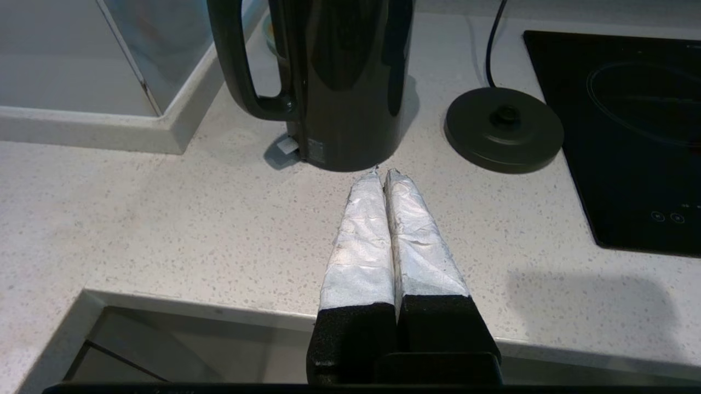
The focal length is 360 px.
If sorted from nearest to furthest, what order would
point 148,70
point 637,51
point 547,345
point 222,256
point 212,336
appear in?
point 547,345 → point 222,256 → point 148,70 → point 212,336 → point 637,51

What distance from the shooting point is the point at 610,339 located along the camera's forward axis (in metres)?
0.293

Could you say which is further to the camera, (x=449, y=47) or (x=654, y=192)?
(x=449, y=47)

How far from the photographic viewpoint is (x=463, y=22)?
2.035ft

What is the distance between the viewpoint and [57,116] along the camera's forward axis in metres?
0.411

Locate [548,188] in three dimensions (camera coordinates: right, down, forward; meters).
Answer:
(0.220, -0.016, 0.389)

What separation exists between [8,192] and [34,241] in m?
0.091

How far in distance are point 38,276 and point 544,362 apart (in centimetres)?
47.8

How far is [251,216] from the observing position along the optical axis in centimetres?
37.1

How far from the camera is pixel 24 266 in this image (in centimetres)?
33.7

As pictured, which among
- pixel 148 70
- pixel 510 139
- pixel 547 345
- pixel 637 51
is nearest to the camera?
pixel 547 345

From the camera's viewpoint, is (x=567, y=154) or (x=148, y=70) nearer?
(x=148, y=70)

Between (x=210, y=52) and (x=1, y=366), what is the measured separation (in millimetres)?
411

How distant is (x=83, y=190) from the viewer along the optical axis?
1.297 ft

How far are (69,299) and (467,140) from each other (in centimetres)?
43.7

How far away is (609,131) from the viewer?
0.440 m

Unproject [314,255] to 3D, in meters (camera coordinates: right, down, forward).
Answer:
(-0.034, 0.051, 0.344)

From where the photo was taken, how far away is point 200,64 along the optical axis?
47.5 centimetres

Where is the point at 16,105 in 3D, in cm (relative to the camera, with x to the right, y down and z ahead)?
(-39.7, -11.7, 41.6)

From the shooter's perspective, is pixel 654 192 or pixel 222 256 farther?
pixel 654 192

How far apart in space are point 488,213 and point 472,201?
2.1 centimetres

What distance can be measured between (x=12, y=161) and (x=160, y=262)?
26.5 centimetres

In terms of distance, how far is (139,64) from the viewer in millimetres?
361
